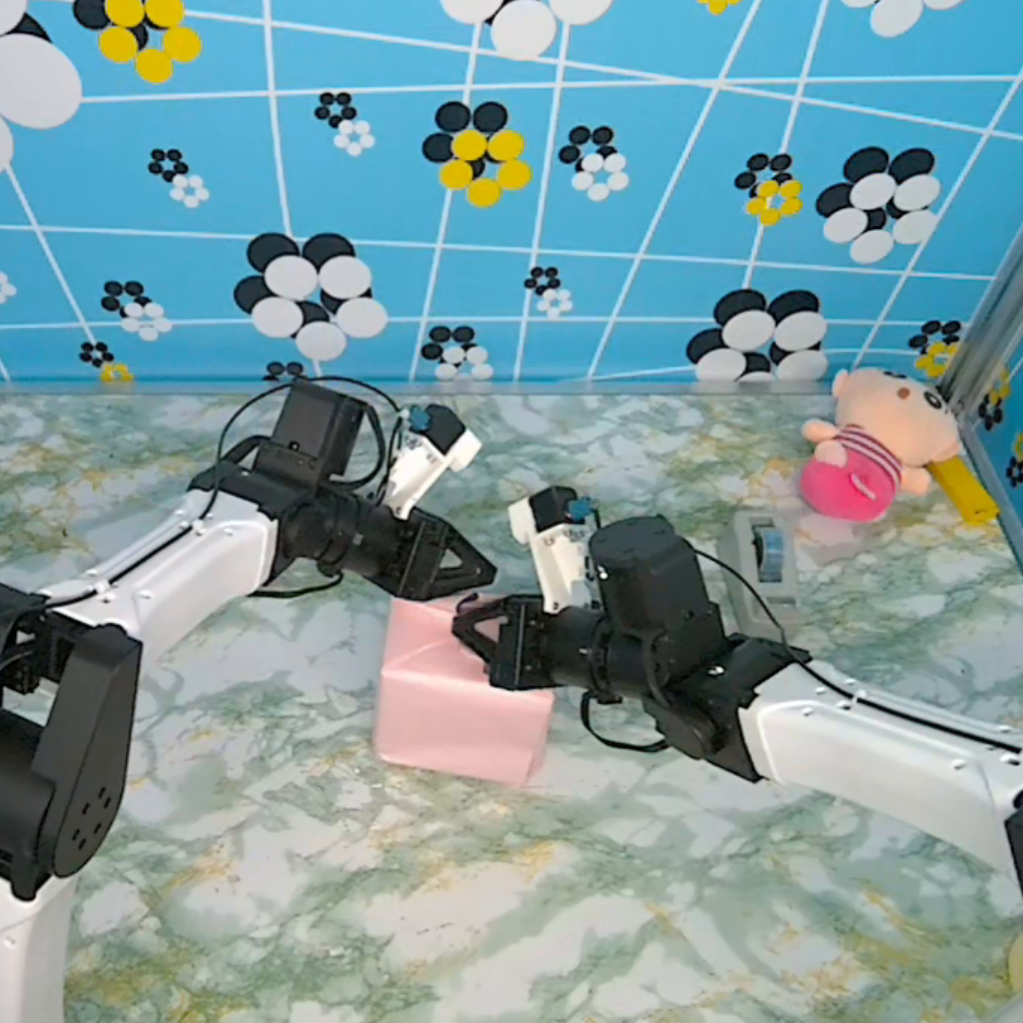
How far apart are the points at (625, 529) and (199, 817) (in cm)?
44.0
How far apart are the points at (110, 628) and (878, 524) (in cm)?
84.8
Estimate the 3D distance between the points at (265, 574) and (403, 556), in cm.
14.6
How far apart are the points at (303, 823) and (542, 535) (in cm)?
32.3
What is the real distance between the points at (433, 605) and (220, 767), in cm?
25.0
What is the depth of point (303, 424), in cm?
78.3
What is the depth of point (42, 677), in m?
0.576
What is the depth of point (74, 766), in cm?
52.6
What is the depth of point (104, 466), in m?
1.174
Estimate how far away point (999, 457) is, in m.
1.204
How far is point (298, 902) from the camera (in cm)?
87.7
